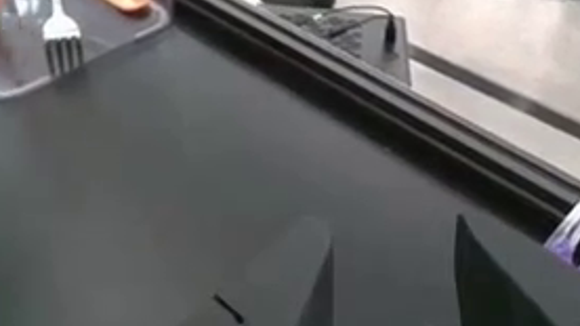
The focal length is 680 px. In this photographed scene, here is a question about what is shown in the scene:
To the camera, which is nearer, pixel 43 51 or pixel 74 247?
pixel 74 247

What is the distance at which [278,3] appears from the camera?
7.574 ft

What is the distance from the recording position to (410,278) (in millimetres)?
306

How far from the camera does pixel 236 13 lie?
0.451 m

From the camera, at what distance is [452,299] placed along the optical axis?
0.298m

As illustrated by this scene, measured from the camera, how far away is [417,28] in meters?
2.209

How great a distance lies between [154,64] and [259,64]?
0.065 metres

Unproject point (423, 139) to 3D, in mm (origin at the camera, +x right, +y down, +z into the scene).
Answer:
(74, -13, 372)

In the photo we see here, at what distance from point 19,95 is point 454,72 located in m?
1.755

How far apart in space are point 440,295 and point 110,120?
0.665 ft

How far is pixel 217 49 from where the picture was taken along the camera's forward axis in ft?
1.462

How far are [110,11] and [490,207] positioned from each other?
261 millimetres

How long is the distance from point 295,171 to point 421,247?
78mm

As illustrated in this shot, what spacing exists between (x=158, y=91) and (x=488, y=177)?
19.6 cm

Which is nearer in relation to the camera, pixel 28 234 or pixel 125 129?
pixel 28 234

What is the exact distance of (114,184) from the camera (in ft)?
1.134

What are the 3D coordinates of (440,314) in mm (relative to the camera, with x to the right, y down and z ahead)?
(65, 64, 291)

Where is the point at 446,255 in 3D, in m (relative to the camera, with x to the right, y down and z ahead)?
(0.073, 0.043, 0.317)

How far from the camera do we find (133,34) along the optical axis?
0.448 metres

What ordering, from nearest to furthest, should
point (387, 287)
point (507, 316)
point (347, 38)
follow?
point (507, 316)
point (387, 287)
point (347, 38)

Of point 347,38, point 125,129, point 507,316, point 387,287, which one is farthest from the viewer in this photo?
point 347,38

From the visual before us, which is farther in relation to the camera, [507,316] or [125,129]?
[125,129]

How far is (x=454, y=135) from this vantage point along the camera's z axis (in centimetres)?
36.1
